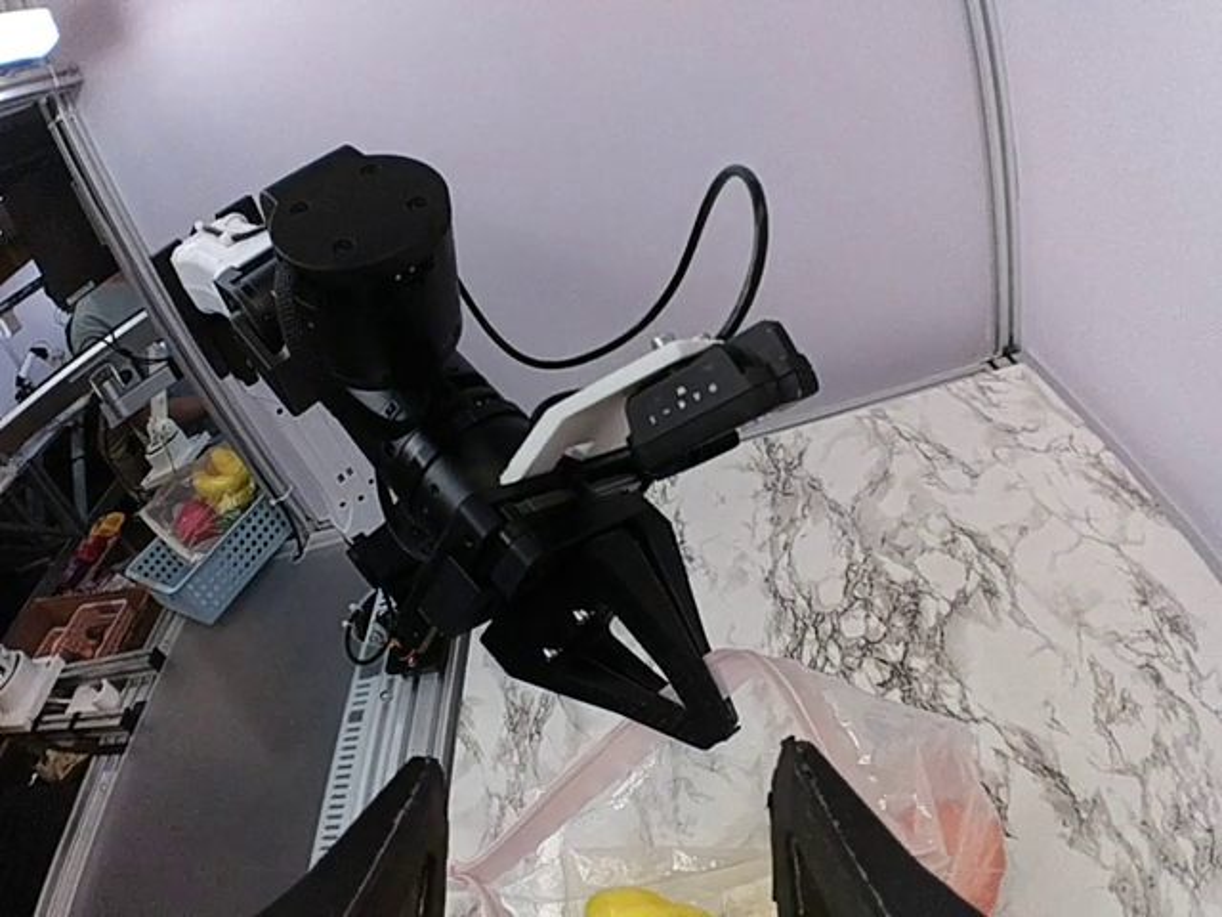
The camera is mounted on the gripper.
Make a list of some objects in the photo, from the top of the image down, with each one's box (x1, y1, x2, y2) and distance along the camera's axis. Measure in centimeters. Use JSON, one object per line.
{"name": "yellow toy", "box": [193, 447, 256, 516], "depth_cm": 86.6}
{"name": "blue plastic basket", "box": [126, 497, 292, 625], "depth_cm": 78.3}

